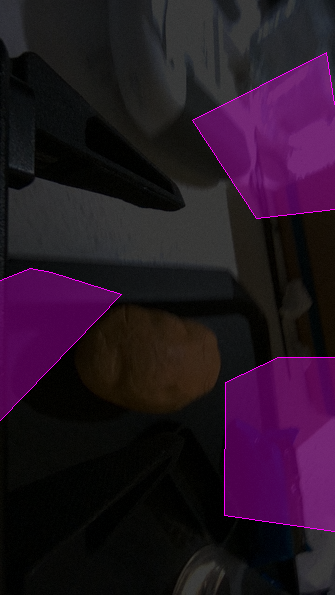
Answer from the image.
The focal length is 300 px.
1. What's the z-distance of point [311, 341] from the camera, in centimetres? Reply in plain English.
Roughly 34.8 cm from the viewpoint.
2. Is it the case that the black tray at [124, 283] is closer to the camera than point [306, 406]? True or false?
True
